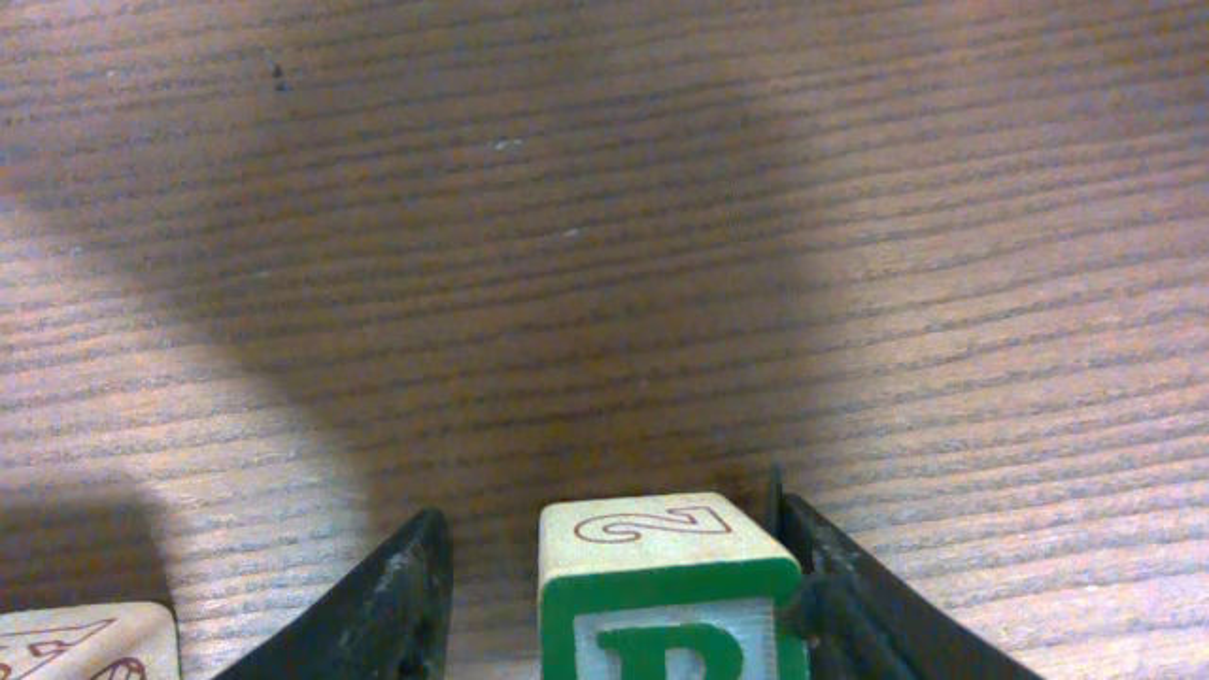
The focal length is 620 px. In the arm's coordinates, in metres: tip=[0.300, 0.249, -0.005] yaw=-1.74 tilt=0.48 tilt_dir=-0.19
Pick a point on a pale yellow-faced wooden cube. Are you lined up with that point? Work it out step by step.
Pale yellow-faced wooden cube: pixel (95, 641)
Spot straight below the gripper: (597, 562)
Offset right in the image ~ -0.070 m
Offset up in the image ~ -0.008 m
Image right, in the arm's axes = (cos(yaw), sin(yaw)) = (cos(-1.74), sin(-1.74)) = (-0.168, -0.986)
Image up, in the arm's axes = (-sin(yaw), cos(yaw)) = (0.986, -0.168)
Move = offset right * image right + offset up * image up = -0.070 * (-0.168, -0.986) + (-0.008) * (0.986, -0.168) = (0.004, 0.070) m
Goal = tip + move = (0.300, 0.249) + (0.004, 0.070) = (0.304, 0.319) m
Length of the move = sqrt(0.004**2 + 0.070**2) = 0.070 m
Lined up (within 0.02 m)? 0.070 >= 0.02, so no
